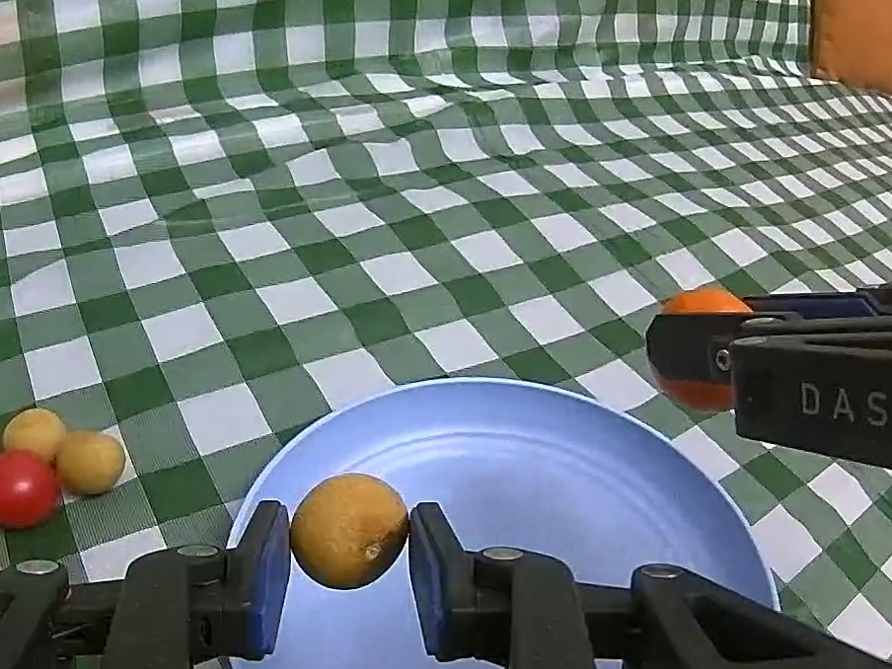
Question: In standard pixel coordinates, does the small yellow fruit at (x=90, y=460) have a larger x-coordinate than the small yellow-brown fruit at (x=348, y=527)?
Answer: no

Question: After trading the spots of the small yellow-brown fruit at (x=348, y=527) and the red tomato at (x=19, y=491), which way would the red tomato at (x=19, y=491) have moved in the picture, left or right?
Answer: right

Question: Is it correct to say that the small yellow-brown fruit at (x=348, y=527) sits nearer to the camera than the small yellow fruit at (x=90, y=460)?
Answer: yes

